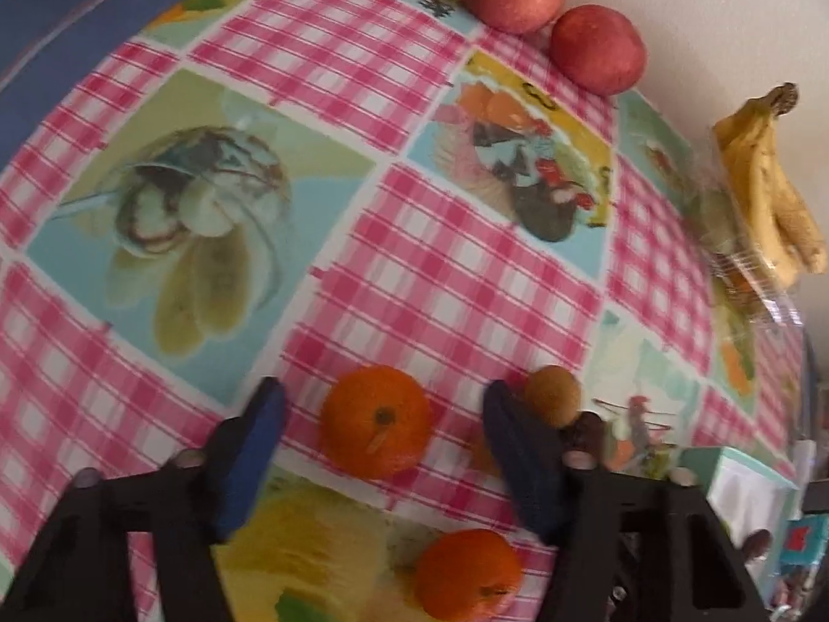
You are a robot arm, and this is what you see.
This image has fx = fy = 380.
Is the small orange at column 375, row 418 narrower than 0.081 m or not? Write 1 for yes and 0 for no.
1
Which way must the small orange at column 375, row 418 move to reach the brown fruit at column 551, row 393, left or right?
right
